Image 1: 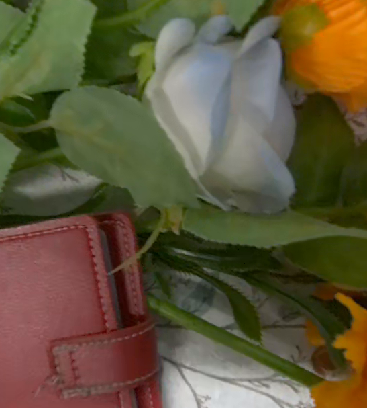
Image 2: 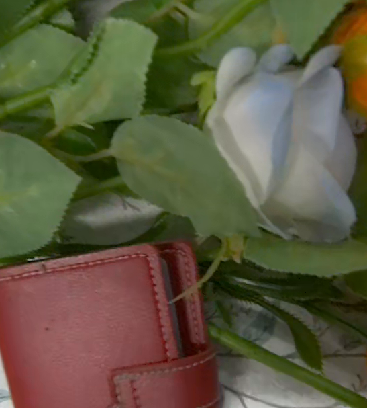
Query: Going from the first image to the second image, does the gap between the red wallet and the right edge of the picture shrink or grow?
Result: shrink
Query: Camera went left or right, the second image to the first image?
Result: right
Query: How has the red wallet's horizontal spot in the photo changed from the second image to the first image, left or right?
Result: left
